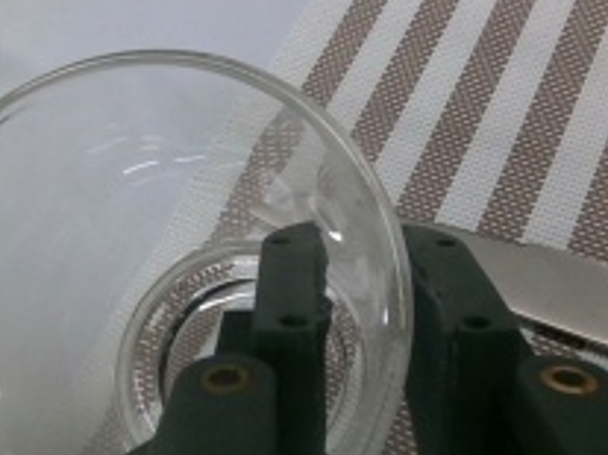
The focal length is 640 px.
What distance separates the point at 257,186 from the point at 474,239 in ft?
0.199

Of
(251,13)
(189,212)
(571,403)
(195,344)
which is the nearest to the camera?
(571,403)

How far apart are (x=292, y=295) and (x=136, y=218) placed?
0.110 metres

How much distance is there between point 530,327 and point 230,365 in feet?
0.337

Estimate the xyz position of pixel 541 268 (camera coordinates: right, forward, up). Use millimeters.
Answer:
(59, 158, -10)

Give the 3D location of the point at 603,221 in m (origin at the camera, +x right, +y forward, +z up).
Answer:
(0.076, 0.163, 0.001)

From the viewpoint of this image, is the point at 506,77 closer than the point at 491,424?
No

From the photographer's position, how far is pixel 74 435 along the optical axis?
0.165 m

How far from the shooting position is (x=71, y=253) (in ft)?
0.580

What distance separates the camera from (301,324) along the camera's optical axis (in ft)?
0.262

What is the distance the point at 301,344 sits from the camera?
0.253ft

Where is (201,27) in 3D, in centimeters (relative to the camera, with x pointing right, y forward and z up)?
(-3.6, 22.6, 7.0)

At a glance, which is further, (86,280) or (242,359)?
(86,280)

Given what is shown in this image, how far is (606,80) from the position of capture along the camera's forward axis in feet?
0.596

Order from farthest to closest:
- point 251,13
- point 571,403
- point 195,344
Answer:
point 251,13 → point 195,344 → point 571,403

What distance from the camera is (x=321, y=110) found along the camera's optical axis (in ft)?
0.527

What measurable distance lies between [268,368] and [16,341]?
0.388ft

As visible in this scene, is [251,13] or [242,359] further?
[251,13]

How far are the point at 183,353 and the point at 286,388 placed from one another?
0.093 m

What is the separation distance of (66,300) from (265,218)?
0.060 meters

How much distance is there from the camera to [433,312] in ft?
0.277

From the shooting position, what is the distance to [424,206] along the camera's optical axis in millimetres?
175

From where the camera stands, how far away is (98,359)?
0.174m
